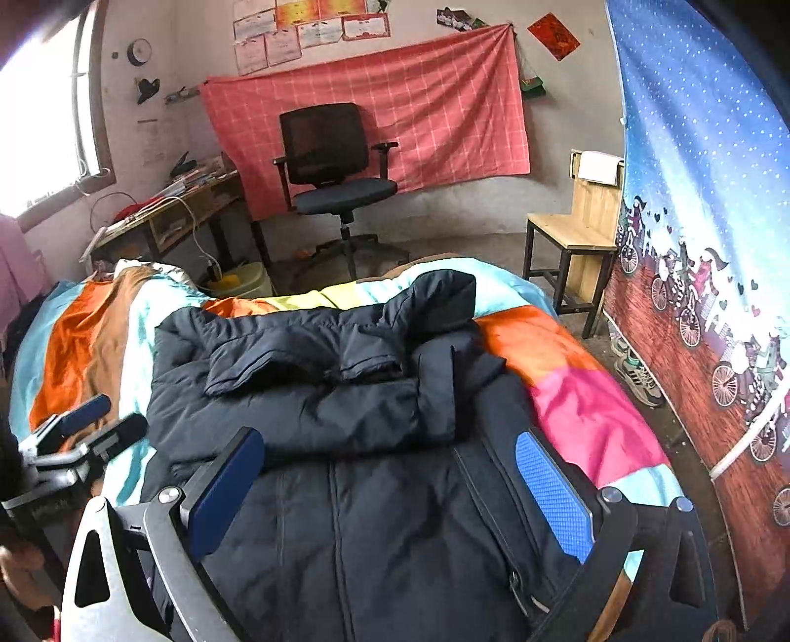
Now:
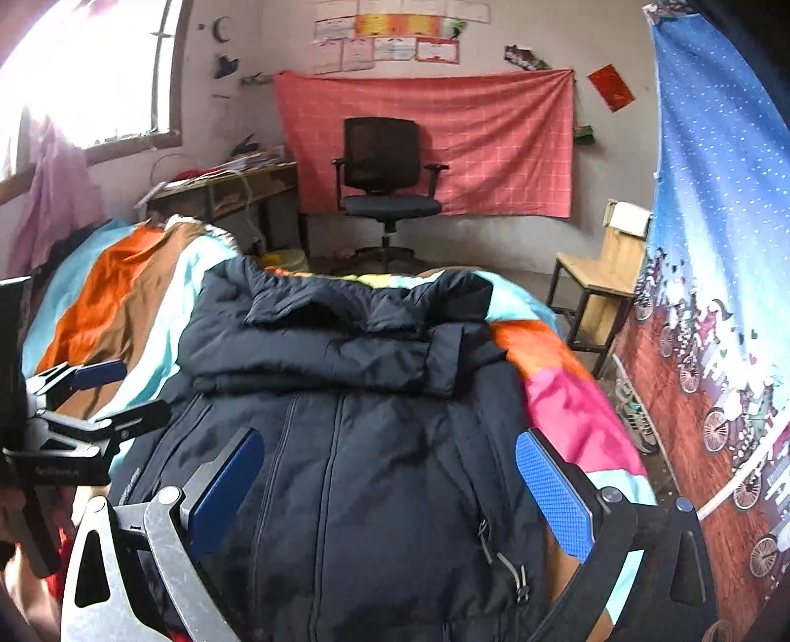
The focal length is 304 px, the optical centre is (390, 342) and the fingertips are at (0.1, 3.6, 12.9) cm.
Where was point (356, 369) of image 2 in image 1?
[340, 436]
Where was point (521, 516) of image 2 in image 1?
[549, 556]
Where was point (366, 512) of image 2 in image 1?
[389, 604]
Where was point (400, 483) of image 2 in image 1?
[418, 561]
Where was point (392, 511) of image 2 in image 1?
[416, 593]
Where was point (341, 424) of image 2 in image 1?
[339, 500]
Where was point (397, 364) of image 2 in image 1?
[385, 421]
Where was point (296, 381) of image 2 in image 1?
[277, 458]
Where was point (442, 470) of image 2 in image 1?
[461, 531]
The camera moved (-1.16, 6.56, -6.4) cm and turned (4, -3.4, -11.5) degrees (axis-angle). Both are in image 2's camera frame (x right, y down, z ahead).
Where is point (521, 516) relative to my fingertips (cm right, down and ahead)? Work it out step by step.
Same point in image 1: (549, 556)
Lens distortion: too large to triangulate
Depth ≈ 23.8 cm
Right of the camera ≈ 12.6 cm
Down from the camera ≈ 16.8 cm
From the fingertips = (right, down, depth) - fingertips = (12.6, 16.8, 23.8) - (0.1, 3.6, 12.9) = (12.5, 13.2, 10.9) cm
Is that point where the fingertips would close? no
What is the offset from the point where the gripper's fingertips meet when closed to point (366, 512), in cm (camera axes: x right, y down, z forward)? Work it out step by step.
Same point in image 1: (389, 604)
Lens distortion: too large to triangulate
Depth ≈ 21.9 cm
Right of the camera ≈ -2.0 cm
Down from the camera ≈ 13.9 cm
From the fingertips = (right, down, depth) - fingertips = (-2.0, 13.9, 21.9) - (0.1, 3.6, 12.9) = (-2.1, 10.3, 9.0) cm
Is that point where the fingertips would close? no
